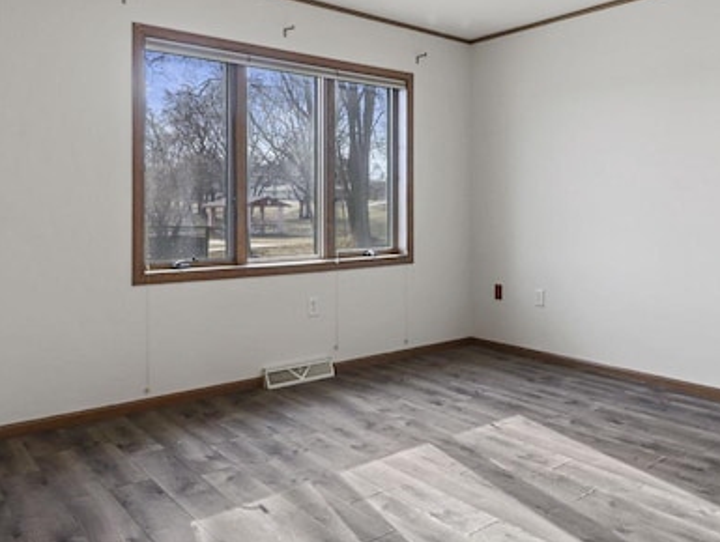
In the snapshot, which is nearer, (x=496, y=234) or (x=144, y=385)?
(x=144, y=385)

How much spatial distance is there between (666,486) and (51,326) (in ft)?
10.1

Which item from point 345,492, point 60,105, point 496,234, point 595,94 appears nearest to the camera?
point 345,492

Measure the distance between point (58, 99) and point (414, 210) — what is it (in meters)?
2.54

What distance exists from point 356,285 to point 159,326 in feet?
4.55

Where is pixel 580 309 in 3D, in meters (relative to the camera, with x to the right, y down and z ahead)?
(1.61, 0.28, 4.54)

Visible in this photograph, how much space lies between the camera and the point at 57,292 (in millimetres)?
3610

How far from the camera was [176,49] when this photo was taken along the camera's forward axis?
3.86 m

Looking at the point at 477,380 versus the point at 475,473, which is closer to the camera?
the point at 475,473

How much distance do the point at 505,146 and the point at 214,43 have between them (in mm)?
2370

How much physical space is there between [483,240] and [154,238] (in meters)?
2.60

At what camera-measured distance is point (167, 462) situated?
10.4 ft

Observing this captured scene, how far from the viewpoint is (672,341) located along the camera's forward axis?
3961 mm

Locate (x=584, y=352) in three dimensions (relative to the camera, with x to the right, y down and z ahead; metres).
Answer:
(1.63, 0.59, 4.53)

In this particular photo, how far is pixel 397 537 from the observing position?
238cm

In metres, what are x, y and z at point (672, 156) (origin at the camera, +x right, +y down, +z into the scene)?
(2.02, -0.74, 3.86)

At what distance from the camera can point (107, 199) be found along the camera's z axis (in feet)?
12.2

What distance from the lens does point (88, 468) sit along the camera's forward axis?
3.13m

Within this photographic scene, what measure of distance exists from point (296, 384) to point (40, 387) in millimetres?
1442

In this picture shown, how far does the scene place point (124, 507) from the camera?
2.74 m

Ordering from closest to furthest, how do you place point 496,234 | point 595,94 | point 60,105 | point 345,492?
point 345,492 < point 60,105 < point 595,94 < point 496,234

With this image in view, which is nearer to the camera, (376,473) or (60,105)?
(376,473)

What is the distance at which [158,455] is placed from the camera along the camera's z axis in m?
3.26
